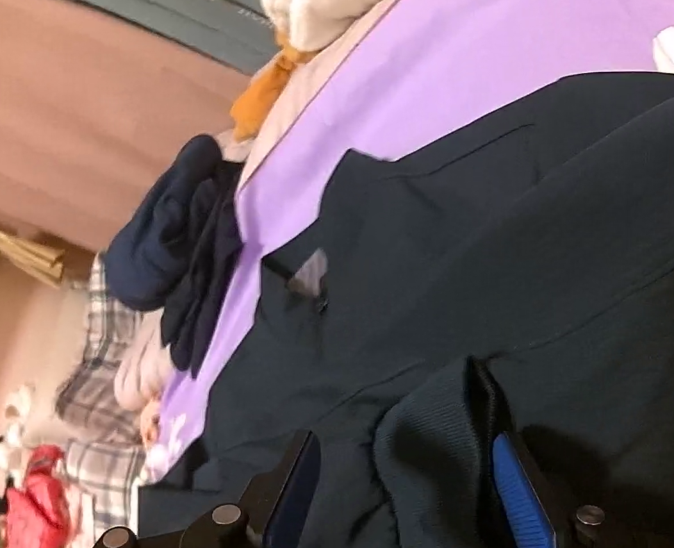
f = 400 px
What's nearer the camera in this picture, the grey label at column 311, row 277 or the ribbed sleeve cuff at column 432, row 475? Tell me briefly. Closer: the ribbed sleeve cuff
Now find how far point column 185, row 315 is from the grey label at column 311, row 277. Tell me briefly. About 0.35 m.
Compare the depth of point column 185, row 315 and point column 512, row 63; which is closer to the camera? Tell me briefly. Point column 512, row 63, I think.
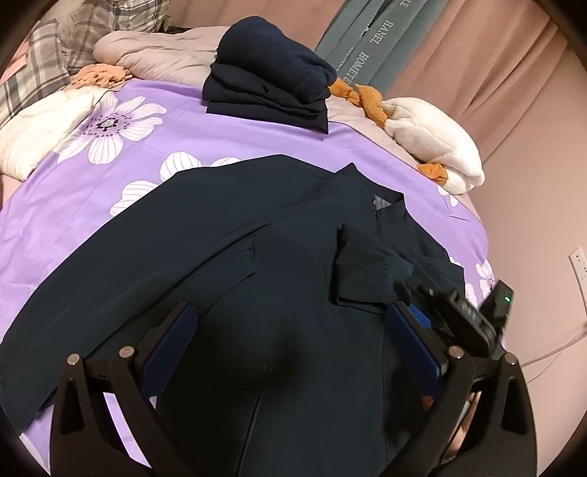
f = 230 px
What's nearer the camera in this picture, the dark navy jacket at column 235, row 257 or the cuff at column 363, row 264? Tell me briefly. Closer: the dark navy jacket
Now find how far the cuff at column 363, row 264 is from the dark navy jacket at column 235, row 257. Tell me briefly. About 0.16 m.
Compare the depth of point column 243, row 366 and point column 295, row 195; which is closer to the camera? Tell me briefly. Point column 243, row 366, I think.
